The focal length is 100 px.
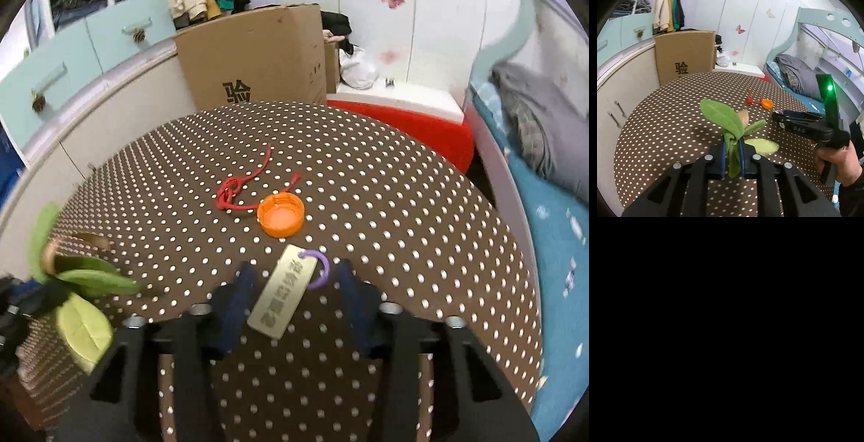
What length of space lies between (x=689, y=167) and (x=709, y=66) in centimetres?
73.9

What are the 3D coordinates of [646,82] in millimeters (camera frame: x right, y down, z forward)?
(-594, -202, 517)

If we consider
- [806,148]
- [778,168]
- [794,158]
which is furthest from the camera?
[806,148]

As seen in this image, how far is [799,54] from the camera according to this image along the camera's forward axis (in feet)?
4.08

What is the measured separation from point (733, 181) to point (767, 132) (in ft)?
0.39

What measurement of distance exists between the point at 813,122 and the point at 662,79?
0.95m

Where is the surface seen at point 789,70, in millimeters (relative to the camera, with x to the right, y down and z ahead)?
(676, -469, 985)

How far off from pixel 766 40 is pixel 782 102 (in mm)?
1324

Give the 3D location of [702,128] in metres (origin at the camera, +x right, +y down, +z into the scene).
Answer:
(-0.053, 0.030, 0.182)

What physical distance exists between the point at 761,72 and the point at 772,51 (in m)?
0.43

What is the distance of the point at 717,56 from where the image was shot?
1064 mm

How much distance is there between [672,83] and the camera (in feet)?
0.86

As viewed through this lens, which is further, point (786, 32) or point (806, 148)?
point (786, 32)

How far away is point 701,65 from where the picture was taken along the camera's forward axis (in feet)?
2.21

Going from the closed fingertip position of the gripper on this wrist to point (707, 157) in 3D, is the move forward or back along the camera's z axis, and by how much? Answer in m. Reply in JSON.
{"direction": "back", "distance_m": 0.057}

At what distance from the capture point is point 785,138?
19.8cm

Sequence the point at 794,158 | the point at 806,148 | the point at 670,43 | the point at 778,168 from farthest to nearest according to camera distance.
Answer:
the point at 670,43
the point at 806,148
the point at 794,158
the point at 778,168

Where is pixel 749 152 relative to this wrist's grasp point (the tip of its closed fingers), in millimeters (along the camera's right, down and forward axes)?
(16, 1, -47)

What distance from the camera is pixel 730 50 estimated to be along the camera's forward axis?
4.004ft

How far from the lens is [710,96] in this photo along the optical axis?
248mm

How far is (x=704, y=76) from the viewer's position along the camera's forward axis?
0.31 metres

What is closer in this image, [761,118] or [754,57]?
[761,118]

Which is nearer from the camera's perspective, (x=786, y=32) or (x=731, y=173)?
(x=731, y=173)

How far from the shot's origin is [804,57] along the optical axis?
4.160 feet

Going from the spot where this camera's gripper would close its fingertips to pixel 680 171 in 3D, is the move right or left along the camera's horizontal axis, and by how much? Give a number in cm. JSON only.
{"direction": "left", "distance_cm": 3.5}

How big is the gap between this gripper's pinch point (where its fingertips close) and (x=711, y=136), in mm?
57

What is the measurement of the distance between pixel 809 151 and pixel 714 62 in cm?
116.7
